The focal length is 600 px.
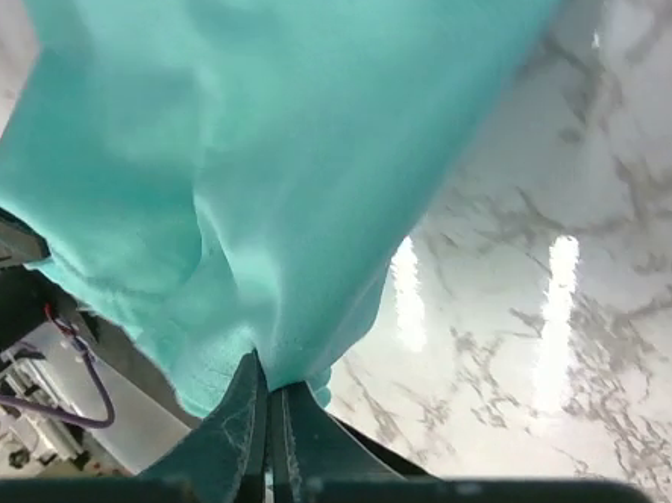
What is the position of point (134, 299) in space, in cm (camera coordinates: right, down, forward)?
(-7.4, 1.8, 21.2)

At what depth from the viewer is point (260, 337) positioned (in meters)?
0.140

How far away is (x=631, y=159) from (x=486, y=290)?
0.057 meters

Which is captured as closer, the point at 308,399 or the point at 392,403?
the point at 308,399

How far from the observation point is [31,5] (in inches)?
8.73

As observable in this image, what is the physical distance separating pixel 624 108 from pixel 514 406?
0.104 metres

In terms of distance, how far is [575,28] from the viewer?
113 millimetres

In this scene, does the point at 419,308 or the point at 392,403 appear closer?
the point at 419,308

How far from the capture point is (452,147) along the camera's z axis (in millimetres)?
134

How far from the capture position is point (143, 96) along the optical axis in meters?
0.202

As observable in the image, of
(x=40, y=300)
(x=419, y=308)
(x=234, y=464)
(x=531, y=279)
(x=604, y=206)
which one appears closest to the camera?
(x=234, y=464)

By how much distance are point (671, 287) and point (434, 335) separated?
76mm

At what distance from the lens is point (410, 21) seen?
0.131 m

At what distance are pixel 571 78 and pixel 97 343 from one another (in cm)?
48.6

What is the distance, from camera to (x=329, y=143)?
0.149 metres

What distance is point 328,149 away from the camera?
0.488 ft

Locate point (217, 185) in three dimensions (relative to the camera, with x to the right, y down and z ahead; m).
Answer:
(-0.035, -0.020, 0.175)

